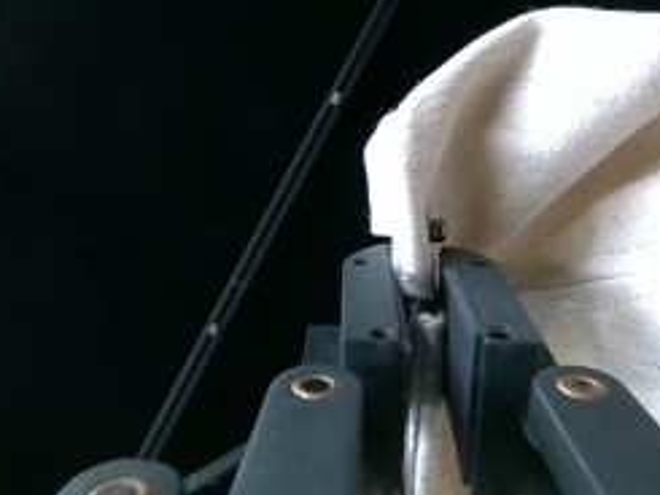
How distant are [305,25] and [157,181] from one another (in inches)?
17.20

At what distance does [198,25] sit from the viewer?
118.8 centimetres

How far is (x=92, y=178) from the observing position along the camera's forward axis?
117.3cm

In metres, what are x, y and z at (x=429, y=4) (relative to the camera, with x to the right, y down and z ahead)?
(0.216, -0.524, 1.253)

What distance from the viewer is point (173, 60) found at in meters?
1.184

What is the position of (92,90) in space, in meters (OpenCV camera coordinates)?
(-0.459, -0.307, 1.173)

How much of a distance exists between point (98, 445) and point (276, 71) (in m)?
0.829

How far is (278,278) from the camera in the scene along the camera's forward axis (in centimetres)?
120.6

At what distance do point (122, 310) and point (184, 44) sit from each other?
54.2 cm

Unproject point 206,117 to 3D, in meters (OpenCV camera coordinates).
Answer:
(-0.245, -0.261, 1.190)

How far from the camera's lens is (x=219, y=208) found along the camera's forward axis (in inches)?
46.97

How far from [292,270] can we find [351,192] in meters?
0.205

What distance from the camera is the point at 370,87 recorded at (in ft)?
4.067

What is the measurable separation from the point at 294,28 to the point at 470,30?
0.384 meters

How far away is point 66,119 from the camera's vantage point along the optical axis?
1.170 metres

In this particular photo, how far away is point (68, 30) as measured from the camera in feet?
3.838

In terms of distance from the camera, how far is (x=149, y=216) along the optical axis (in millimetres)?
1181

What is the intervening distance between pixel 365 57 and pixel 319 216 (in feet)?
1.130
